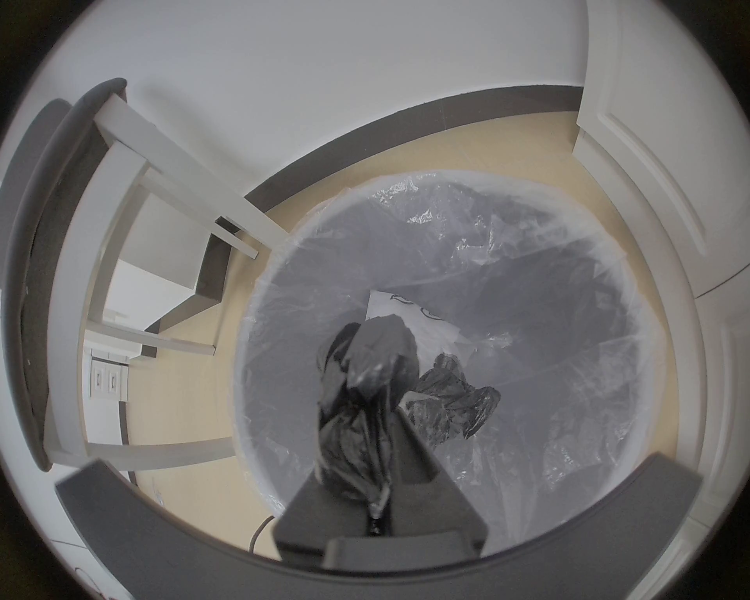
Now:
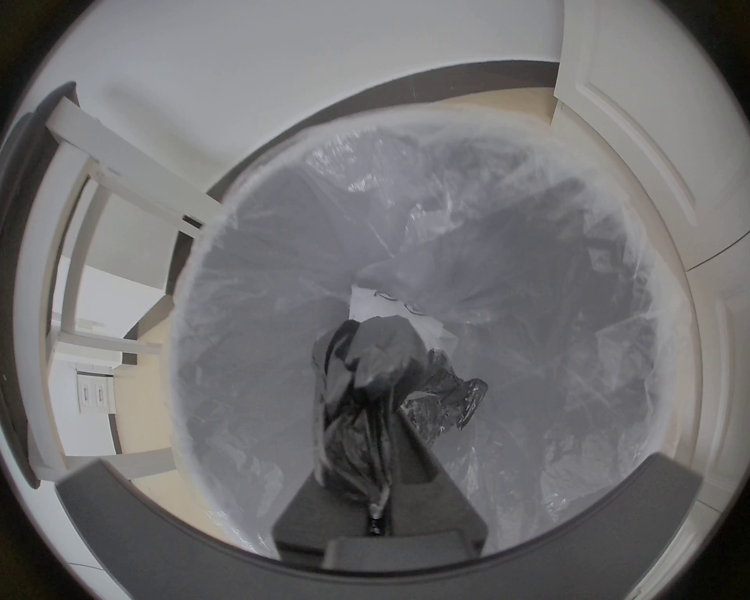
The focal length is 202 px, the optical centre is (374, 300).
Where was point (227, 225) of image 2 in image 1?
[297, 247]
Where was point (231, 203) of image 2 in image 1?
[302, 229]
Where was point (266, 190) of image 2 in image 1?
[335, 220]
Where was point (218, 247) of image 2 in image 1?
[287, 266]
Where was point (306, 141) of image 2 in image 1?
[375, 180]
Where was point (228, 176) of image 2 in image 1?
[262, 187]
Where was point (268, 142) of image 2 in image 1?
[303, 157]
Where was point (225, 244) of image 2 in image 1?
[293, 263]
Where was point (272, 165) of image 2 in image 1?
[343, 199]
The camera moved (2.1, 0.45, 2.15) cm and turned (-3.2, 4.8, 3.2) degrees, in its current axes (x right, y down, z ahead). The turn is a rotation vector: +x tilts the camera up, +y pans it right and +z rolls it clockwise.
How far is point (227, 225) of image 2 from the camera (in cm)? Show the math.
Same point in image 1: (297, 247)
Lens distortion: too large to triangulate
Estimated depth ≈ 9.3 cm
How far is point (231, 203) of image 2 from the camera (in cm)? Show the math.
Same point in image 1: (302, 229)
Lens distortion: too large to triangulate
Estimated depth ≈ 8.9 cm
